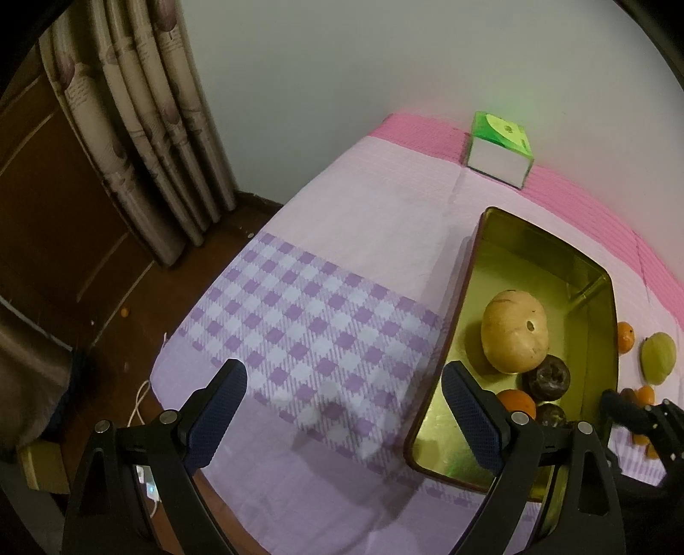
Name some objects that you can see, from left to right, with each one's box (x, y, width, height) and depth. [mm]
- green and white box: [466, 111, 68, 78]; 276 mm
- yellow round fruit: [481, 290, 68, 84]; 152 mm
- orange fruit: [497, 389, 39, 30]; 143 mm

